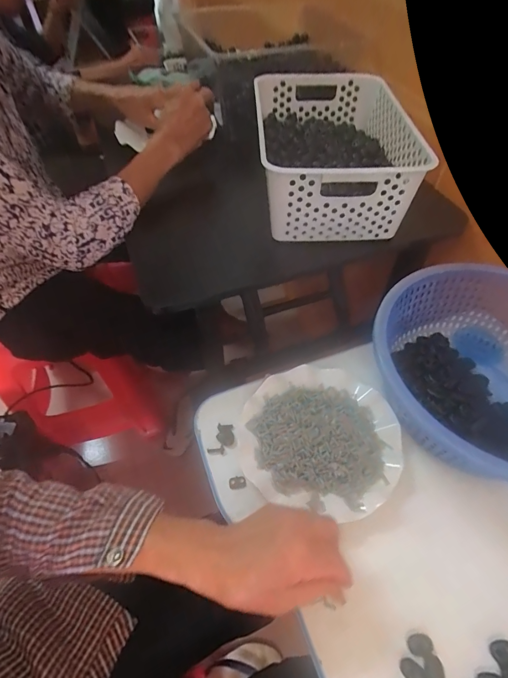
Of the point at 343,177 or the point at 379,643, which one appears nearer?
the point at 379,643

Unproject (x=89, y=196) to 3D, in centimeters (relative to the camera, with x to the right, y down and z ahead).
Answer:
(-22.0, -19.0, 48.4)

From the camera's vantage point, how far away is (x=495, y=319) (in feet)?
1.67

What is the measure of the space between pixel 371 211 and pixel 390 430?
0.28 meters

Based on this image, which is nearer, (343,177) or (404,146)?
(343,177)

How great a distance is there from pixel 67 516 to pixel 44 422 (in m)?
0.69

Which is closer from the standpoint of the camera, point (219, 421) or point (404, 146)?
point (219, 421)

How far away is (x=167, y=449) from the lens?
1096 millimetres

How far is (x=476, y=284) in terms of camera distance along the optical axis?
491mm

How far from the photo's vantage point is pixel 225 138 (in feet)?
2.34

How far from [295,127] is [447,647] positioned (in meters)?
0.64

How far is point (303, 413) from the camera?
1.406 feet

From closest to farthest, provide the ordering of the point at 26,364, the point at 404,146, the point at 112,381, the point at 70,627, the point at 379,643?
the point at 379,643 → the point at 70,627 → the point at 404,146 → the point at 26,364 → the point at 112,381

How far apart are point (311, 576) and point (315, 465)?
125mm

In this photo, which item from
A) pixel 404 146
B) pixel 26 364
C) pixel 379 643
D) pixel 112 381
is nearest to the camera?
pixel 379 643

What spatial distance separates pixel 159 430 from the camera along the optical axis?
3.527 feet

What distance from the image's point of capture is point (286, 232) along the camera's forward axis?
0.50m

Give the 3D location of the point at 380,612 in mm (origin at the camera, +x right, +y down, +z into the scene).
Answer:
(120, 260, 344)

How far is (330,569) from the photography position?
29.5 cm

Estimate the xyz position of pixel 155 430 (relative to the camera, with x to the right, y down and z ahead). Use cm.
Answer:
(-29.2, 27.2, 107.3)

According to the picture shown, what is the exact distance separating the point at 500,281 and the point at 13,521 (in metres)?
0.61

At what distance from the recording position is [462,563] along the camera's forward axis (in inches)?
14.52

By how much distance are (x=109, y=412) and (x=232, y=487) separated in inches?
26.95
